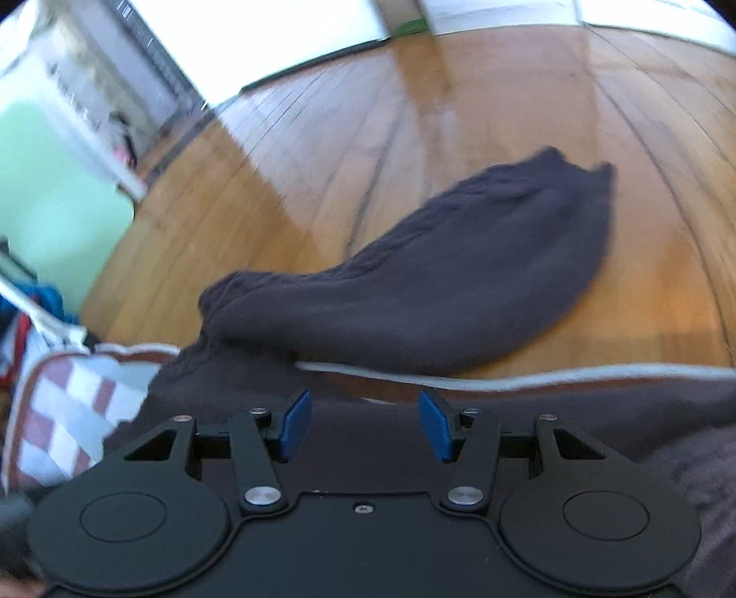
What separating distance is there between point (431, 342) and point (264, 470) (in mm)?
171

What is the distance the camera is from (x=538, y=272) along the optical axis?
222mm

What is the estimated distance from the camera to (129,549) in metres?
0.039

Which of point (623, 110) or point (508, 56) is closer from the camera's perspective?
point (623, 110)

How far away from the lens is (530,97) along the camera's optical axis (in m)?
0.346

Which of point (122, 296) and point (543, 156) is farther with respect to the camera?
point (122, 296)

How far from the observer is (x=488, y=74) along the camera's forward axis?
0.428m

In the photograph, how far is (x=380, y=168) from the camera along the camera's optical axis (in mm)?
370

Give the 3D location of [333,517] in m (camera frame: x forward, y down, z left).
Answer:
(0.055, 0.034, 0.005)

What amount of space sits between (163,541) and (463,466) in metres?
0.061

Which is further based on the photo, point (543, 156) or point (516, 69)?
point (516, 69)

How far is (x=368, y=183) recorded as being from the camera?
361 millimetres

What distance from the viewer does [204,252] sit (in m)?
0.442

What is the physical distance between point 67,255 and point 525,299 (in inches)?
39.37

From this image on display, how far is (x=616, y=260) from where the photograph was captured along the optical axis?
0.200 metres

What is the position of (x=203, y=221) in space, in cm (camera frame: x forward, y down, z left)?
(51.0, -17.1, 26.0)

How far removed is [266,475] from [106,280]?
0.831 meters

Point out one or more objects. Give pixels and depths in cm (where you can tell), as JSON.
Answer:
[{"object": "glossy wooden floor", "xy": [460, 115], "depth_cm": 37.4}, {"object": "dark grey cable-knit sweater sleeve", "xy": [460, 276]}, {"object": "red-and-white checked mat", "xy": [69, 414], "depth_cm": 39.8}]
